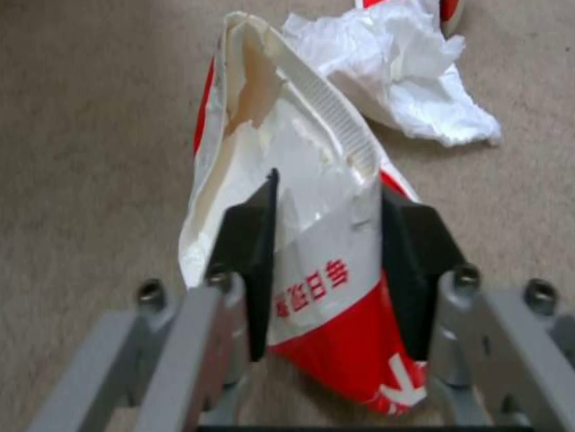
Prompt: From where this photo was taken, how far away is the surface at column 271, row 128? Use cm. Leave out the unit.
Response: 13.0

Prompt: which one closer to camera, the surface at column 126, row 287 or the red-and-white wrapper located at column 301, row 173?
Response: red-and-white wrapper located at column 301, row 173

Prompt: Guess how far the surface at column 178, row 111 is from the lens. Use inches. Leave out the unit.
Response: 8.0

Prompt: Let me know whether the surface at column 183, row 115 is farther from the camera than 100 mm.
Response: yes

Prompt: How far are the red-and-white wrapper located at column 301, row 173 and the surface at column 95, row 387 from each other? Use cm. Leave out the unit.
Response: 7.7

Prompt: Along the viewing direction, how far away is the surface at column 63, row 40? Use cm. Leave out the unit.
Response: 22.4

